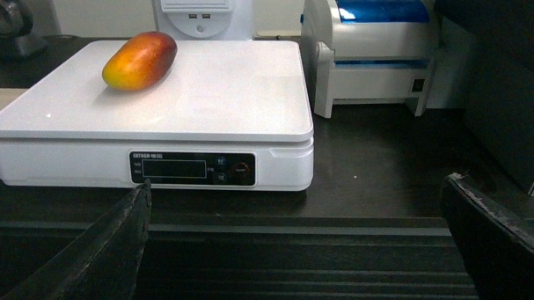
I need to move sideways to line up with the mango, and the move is 153 mm to the left.
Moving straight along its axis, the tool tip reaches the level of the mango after 311 mm.
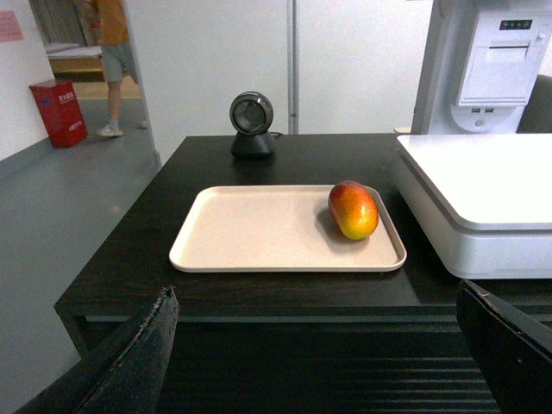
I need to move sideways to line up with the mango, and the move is 83 mm to the right.
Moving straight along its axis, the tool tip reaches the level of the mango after 320 mm.
